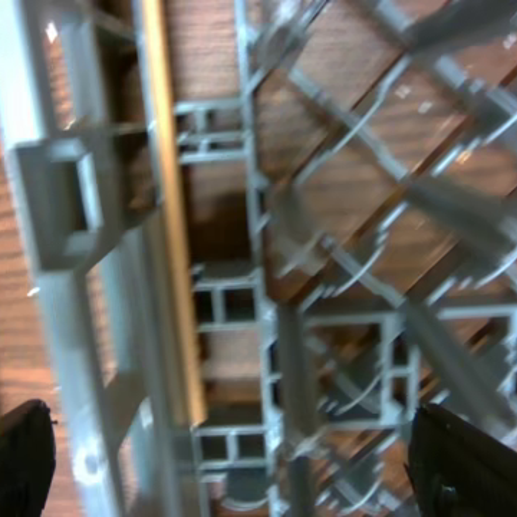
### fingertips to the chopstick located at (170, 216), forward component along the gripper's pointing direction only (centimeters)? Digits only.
9.6

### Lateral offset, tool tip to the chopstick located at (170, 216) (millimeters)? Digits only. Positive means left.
+23

